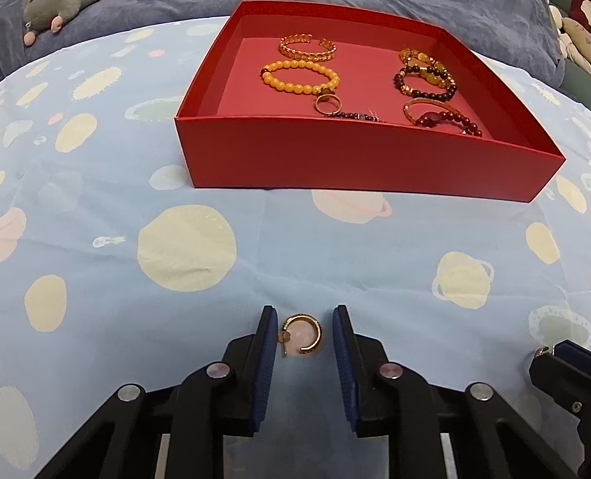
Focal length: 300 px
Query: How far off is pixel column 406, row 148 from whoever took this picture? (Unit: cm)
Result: ~13.9 centimeters
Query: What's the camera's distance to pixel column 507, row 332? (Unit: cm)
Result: ~12.6 centimeters
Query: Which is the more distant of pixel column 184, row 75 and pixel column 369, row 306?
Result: pixel column 184, row 75
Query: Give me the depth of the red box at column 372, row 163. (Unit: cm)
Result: ~14.9 centimeters
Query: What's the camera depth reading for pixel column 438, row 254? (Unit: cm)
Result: ~14.9 centimeters
